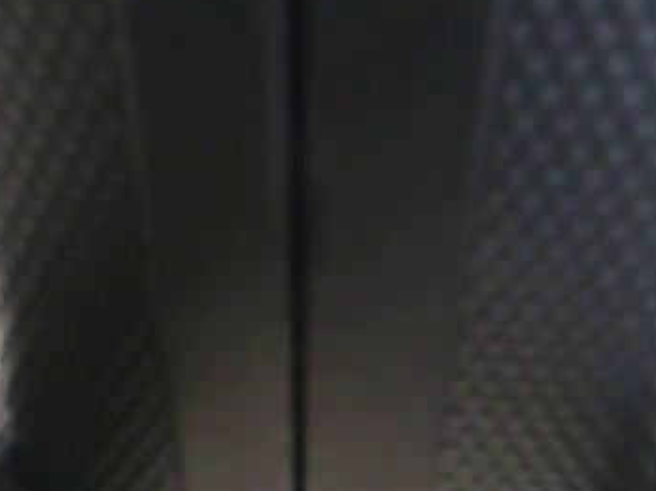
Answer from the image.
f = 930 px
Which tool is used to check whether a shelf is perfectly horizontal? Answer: A spirit level
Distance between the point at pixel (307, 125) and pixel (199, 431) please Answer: 3.2 cm
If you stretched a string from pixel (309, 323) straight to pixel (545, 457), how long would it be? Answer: 2.4 cm
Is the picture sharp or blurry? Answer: Blurry
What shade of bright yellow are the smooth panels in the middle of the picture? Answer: They're dark grey, not yellow.
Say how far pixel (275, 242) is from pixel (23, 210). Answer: 1.9 cm
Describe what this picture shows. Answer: A dim, blurry close-up of two smooth dark grey strips separated by a thin black vertical line, with dotted, textured dark surfaces on either side.
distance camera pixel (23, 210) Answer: 6.8 cm
